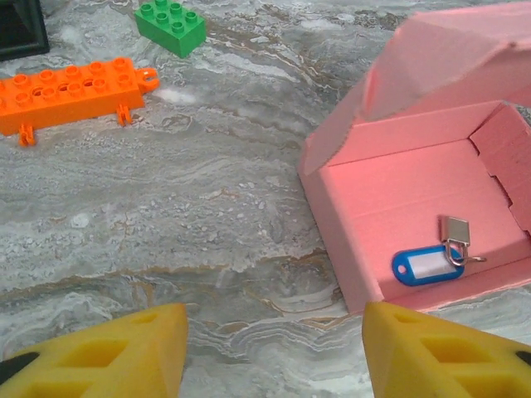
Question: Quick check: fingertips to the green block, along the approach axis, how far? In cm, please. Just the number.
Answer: 22

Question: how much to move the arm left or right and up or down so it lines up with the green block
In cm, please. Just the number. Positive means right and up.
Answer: [-8, +9]

